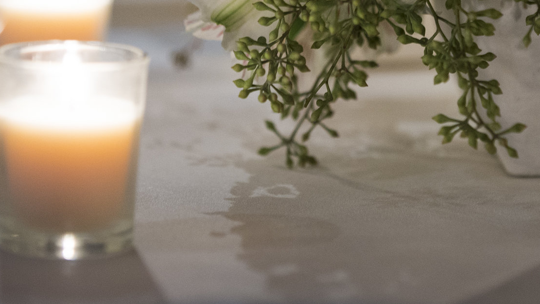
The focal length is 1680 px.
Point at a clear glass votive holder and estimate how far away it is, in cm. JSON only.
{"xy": [65, 146], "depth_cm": 52.0}
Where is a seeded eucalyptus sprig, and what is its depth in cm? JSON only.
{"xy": [400, 9], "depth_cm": 56.8}
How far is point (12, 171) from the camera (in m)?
0.52
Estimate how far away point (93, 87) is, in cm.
52.8
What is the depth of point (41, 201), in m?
0.52
